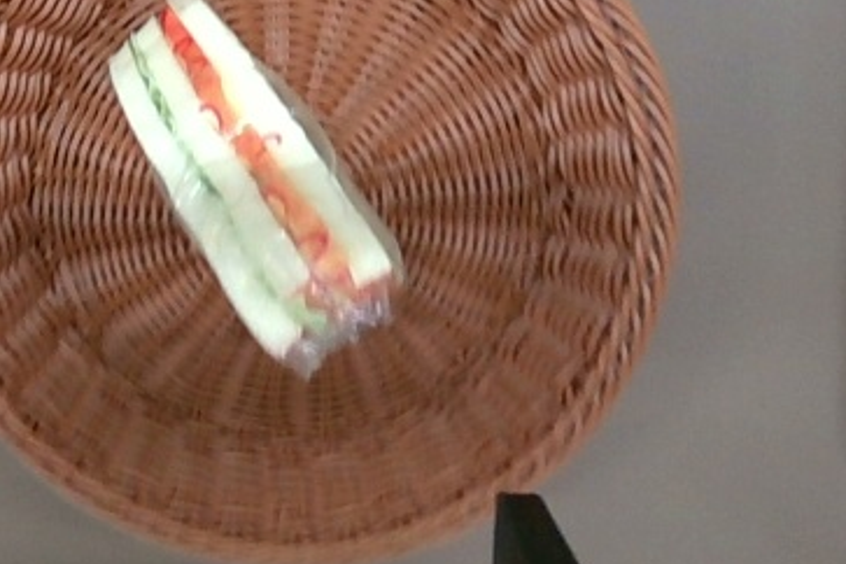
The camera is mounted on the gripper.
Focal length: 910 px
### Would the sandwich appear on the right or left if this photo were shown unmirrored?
left

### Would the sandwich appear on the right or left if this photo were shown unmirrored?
left

